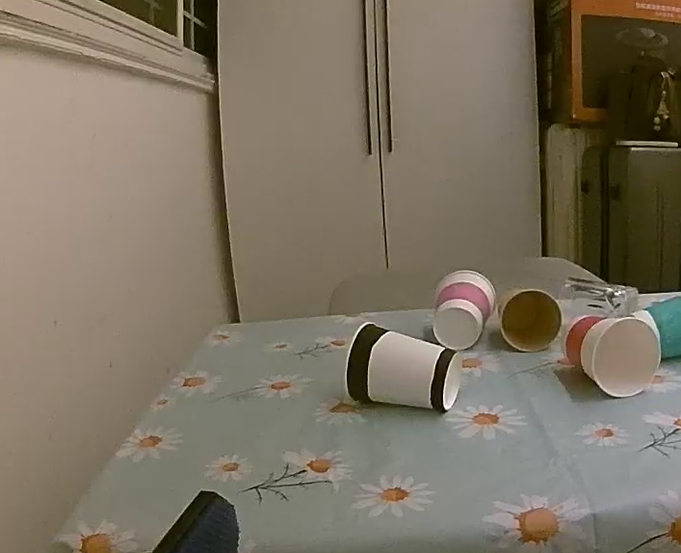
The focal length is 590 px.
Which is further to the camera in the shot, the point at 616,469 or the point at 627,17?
the point at 627,17

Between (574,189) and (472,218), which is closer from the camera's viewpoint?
(574,189)

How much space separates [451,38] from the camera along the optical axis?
5.656ft

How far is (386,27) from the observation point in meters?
1.73

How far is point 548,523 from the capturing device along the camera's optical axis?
0.34m

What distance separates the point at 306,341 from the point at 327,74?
4.090 feet

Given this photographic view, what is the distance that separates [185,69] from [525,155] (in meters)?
1.06

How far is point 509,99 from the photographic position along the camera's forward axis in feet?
5.74

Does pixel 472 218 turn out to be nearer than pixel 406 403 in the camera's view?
No

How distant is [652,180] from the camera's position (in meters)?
1.28

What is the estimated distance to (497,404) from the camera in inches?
20.14

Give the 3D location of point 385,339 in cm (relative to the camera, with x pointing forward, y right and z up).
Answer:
(52.6, 4.0, -5.6)

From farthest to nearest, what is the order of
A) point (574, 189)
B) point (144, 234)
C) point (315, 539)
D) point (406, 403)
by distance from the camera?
point (574, 189) > point (144, 234) > point (406, 403) > point (315, 539)

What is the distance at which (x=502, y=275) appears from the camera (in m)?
1.13

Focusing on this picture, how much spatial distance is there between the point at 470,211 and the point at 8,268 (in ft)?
4.57

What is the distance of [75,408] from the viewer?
3.097ft

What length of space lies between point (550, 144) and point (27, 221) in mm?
1474

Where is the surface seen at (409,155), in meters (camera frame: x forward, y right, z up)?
(1.815, 0.205, 0.374)

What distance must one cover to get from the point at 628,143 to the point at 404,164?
70.7 centimetres

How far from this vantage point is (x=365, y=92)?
1.78m

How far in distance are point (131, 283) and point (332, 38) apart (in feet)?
3.25

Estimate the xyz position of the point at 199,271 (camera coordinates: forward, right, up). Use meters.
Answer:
(1.700, -0.410, 0.020)

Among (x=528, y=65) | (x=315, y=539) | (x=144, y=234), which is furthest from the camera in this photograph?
(x=528, y=65)
